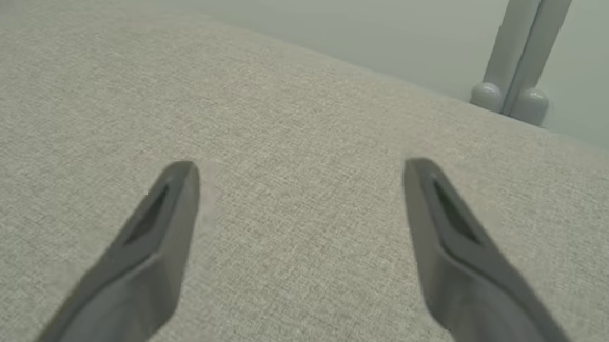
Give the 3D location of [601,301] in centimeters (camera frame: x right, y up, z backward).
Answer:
(13.7, -6.0, -24.8)

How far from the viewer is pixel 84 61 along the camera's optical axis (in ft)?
1.210

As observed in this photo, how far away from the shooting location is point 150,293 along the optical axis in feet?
0.254

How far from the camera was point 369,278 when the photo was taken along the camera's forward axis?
0.792 feet

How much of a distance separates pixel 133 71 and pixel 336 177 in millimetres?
175

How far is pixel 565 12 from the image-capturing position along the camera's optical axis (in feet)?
1.989

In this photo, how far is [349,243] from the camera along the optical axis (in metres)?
0.257

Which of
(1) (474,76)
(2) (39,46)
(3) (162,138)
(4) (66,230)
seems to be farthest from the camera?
(1) (474,76)

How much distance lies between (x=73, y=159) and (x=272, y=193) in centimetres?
11.4

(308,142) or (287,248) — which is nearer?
(287,248)

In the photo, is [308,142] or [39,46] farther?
[39,46]

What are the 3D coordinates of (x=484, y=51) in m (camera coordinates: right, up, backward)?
(0.229, 0.153, -0.659)

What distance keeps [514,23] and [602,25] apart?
0.094 m

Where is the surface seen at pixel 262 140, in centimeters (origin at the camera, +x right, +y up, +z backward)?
(-2.5, 1.9, -31.5)

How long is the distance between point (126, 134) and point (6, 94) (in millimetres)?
98

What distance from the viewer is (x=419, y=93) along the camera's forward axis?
39.9 centimetres

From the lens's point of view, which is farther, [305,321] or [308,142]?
[308,142]

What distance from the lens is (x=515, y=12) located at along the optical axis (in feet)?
2.028

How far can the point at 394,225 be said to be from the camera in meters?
0.270

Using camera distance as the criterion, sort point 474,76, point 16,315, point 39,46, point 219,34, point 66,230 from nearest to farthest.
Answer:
point 16,315, point 66,230, point 39,46, point 219,34, point 474,76

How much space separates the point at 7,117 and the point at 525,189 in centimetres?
31.5

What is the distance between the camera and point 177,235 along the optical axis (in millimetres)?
87

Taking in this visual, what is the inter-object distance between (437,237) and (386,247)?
175 mm
